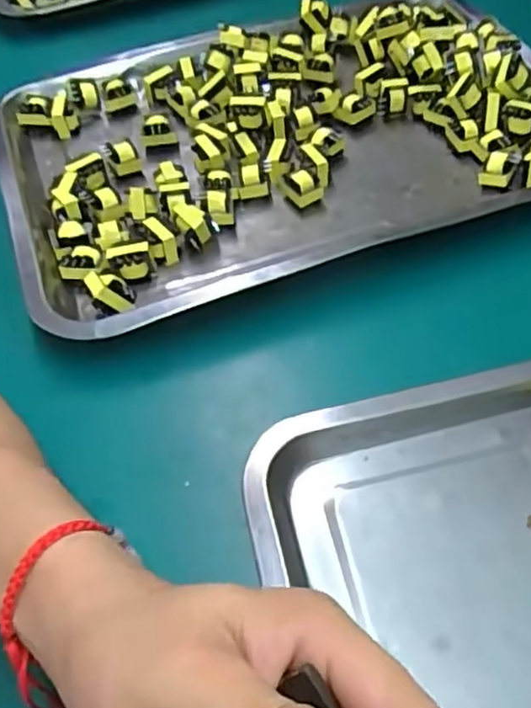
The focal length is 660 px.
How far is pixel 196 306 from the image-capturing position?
369mm

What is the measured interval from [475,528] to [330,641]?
0.140 meters

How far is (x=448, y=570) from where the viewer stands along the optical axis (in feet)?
0.923

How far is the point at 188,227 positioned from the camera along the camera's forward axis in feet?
1.364

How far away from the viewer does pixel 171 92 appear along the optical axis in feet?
1.710

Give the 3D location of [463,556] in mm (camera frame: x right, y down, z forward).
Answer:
(90, 92, 284)

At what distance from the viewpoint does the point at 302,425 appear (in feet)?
1.060

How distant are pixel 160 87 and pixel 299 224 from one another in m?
0.174

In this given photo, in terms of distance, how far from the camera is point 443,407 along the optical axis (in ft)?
1.066

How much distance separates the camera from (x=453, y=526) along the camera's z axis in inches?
11.54

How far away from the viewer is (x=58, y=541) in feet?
0.753

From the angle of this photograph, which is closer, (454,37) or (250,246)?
(250,246)

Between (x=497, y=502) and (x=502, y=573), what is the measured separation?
0.115ft

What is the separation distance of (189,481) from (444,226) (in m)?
0.206

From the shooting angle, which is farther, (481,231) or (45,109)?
(45,109)

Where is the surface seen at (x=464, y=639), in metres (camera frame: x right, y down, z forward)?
(0.085, 0.122, 0.264)

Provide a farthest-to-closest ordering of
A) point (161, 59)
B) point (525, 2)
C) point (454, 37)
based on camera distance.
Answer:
point (525, 2) → point (161, 59) → point (454, 37)

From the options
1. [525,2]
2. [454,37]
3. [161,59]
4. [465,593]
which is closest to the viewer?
[465,593]

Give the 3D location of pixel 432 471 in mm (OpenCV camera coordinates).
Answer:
(83, 59, 314)

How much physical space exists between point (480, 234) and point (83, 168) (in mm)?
260

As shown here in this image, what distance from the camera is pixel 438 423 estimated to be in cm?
32.5

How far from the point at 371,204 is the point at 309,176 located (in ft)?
0.147
